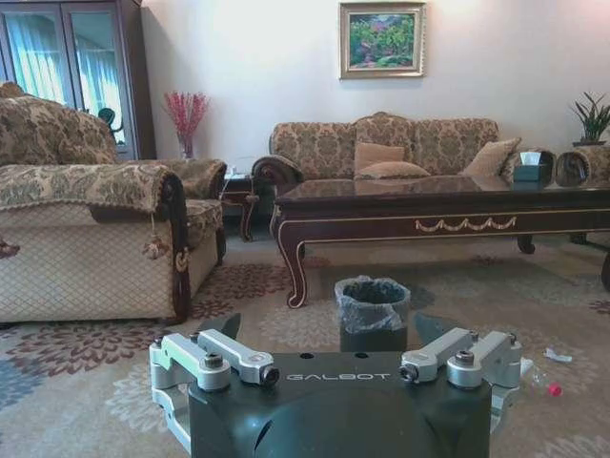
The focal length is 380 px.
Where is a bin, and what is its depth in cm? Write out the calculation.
Location: (372, 313)
Edges: (338, 313), (407, 313)
Size in the image = 407 − 338 = 69 px
Physical size ≈ 20.4 cm
Distance from the camera = focal length × physical size / size in the image = 380 × 20.4 / 69 = 112.3 cm
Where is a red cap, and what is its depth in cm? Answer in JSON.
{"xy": [554, 390], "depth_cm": 104.4}
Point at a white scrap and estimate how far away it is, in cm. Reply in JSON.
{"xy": [554, 356], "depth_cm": 125.1}
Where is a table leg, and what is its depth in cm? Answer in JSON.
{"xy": [294, 273], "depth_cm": 169.8}
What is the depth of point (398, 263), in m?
2.35
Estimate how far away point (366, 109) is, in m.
3.61
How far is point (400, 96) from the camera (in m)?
3.59
